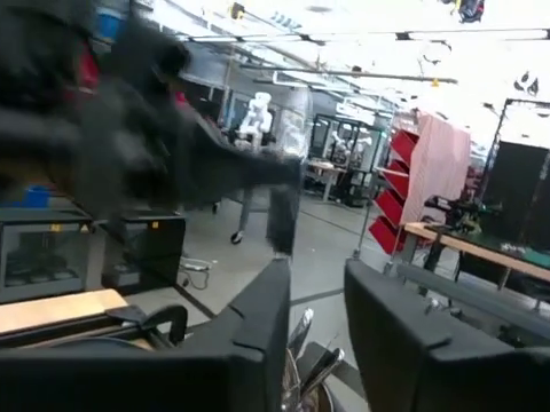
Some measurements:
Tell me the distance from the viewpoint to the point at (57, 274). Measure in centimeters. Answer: 215.1 cm.
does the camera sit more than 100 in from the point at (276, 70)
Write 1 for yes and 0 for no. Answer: 1
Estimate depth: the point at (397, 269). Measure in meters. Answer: I'd estimate 2.615 m.
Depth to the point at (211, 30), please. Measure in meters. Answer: Maybe 5.187 m.
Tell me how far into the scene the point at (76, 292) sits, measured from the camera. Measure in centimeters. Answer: 225.3 cm or so.
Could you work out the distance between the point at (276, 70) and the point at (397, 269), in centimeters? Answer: That's roughly 397.8 cm.
